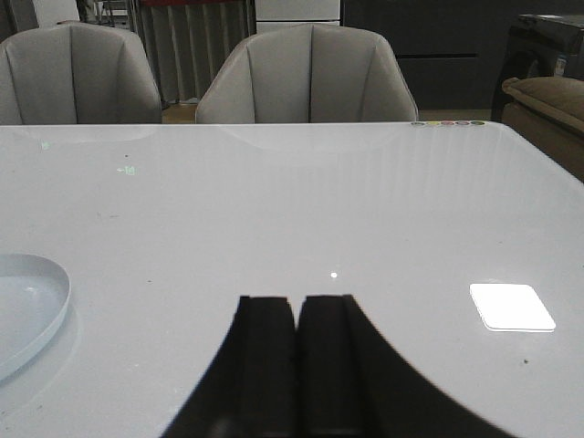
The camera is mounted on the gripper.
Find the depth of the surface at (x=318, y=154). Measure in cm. It's roughly 74.1 cm from the lens.
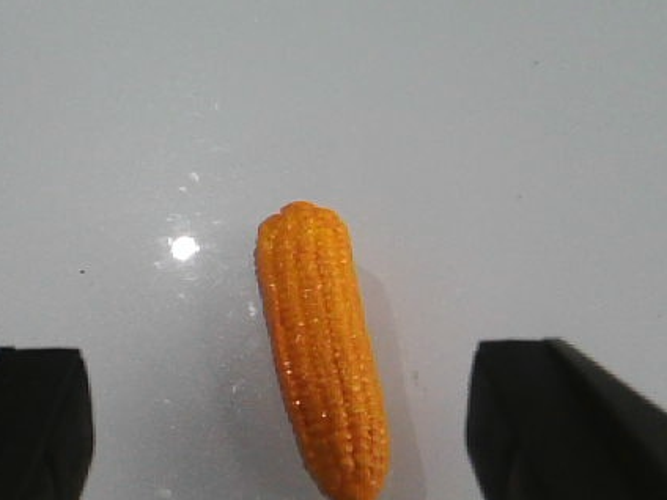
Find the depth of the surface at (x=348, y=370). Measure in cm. It's roughly 32.4 cm from the lens.
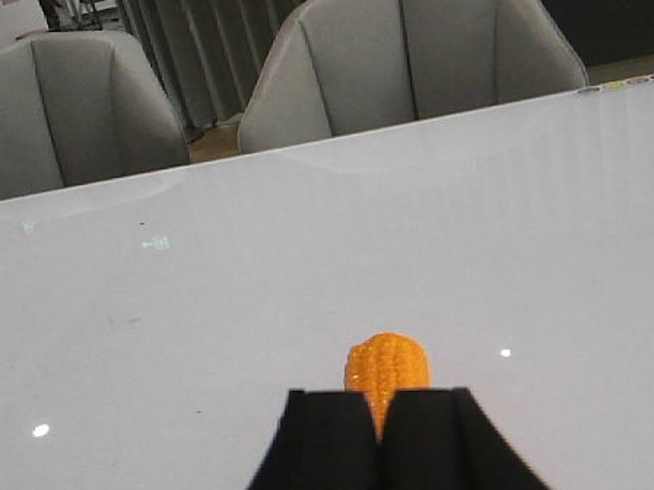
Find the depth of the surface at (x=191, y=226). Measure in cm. It's roughly 74.0 cm from the lens.
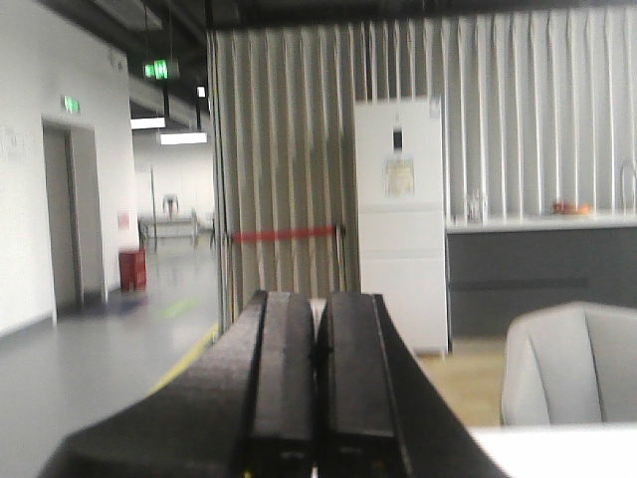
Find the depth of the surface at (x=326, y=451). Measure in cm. It's roughly 7.2 cm from the lens.
